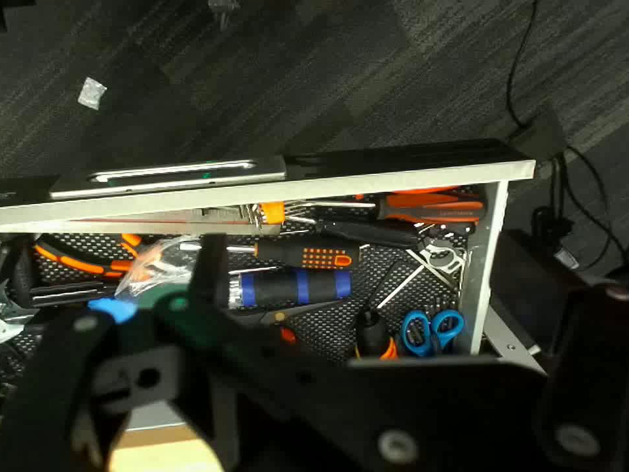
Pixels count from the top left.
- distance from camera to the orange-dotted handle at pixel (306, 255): 455 mm.
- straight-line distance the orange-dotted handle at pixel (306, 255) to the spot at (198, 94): 790 mm.
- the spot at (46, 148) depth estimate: 1119 mm.
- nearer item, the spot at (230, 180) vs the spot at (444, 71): The spot at (230, 180).
